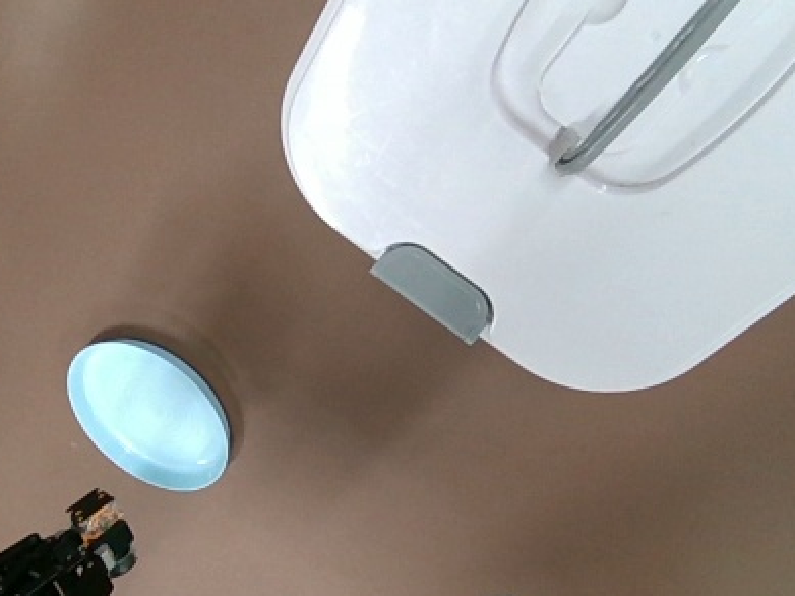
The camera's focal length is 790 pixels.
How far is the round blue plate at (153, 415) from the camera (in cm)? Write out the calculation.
Physical size ≈ 17.8 cm
Opposite edges: (84, 348), (215, 479)
Size in pixels = sqrt((215 - 84)^2 + (479 - 348)^2) = 185 px
Depth = focal length * physical size / size in pixels = 790 * 17.8 / 185 = 76.0 cm
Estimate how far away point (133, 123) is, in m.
0.61
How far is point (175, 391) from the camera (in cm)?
74.3
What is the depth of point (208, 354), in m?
0.72
